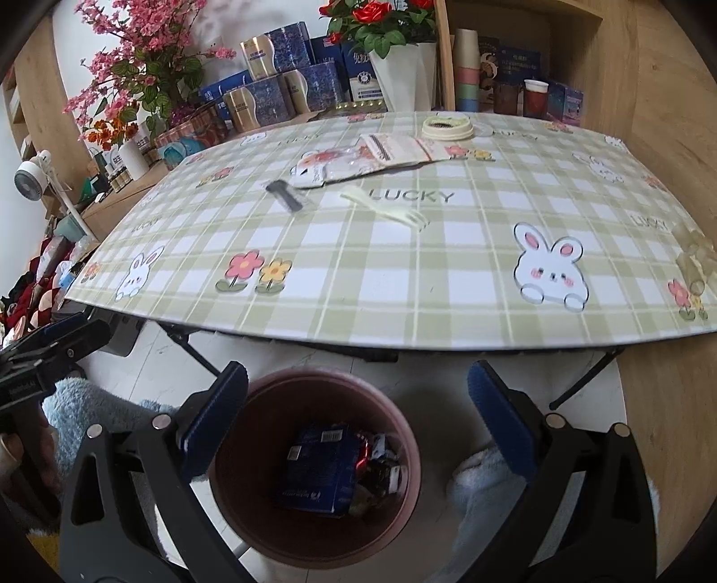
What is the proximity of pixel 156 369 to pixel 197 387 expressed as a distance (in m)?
0.246

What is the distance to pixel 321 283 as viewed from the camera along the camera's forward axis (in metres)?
0.220

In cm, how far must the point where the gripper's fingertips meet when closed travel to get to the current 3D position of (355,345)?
5.2

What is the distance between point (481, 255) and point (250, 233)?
0.238 meters

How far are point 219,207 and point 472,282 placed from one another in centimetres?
34.7

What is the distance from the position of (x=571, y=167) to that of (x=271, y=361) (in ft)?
2.713

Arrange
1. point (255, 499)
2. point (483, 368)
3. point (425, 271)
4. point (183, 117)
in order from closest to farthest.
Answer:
point (483, 368) → point (425, 271) → point (255, 499) → point (183, 117)

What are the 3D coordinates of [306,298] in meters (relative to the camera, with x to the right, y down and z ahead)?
(-0.041, 0.009, 0.213)

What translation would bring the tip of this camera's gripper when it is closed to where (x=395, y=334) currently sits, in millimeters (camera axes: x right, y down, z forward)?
(23, -5, 51)

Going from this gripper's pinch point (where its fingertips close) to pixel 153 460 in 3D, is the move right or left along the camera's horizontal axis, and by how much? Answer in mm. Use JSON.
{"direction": "left", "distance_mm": 53}

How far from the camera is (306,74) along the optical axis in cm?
66.1

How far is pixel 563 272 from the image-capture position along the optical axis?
7.29 inches

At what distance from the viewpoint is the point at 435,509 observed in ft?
1.417

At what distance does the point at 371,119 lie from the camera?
503 millimetres

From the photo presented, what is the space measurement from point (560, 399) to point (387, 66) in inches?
34.36

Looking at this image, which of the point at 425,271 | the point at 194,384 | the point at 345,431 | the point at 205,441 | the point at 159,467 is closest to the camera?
the point at 159,467

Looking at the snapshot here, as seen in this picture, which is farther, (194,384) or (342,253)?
(194,384)

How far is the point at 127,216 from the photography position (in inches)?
18.76

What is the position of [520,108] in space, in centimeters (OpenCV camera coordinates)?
(43.0, -47.5, 52.4)

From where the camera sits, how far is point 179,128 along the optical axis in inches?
24.81

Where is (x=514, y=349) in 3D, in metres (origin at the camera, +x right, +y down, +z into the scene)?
(0.102, 0.040, 0.157)

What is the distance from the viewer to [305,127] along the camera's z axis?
540 millimetres

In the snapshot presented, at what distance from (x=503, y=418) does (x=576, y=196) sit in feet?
1.058

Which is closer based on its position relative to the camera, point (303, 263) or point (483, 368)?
point (483, 368)

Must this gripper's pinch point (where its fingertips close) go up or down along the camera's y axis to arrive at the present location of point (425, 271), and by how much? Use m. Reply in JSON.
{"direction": "up", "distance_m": 0.050}

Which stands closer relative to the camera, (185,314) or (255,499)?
(185,314)

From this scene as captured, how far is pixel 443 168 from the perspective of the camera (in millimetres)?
315
